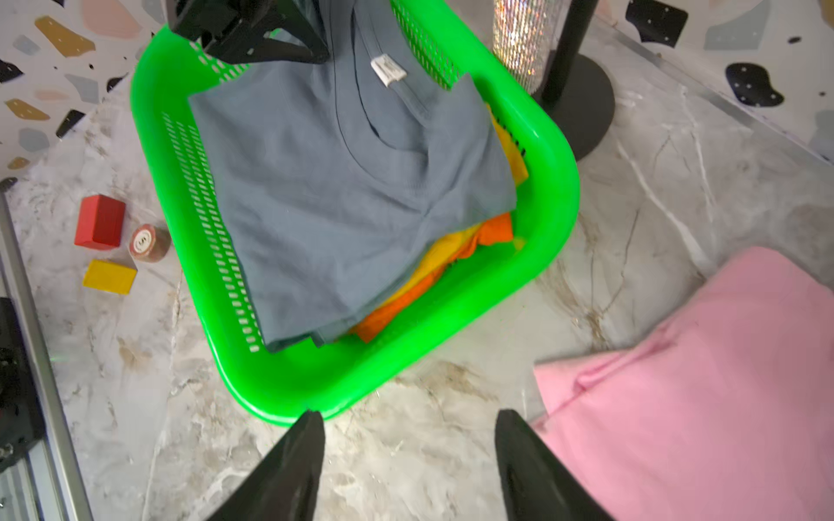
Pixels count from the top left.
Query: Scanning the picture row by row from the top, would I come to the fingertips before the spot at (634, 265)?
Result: No
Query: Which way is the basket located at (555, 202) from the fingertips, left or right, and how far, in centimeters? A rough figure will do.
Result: Right by 9 centimeters
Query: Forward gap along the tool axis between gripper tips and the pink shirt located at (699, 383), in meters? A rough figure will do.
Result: Approx. 0.09 meters
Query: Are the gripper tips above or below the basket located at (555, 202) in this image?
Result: Below
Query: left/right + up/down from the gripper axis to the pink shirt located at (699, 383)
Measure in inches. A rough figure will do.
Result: Right by 8 inches, down by 3 inches
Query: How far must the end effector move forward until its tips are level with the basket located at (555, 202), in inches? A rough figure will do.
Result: Approx. 4 inches
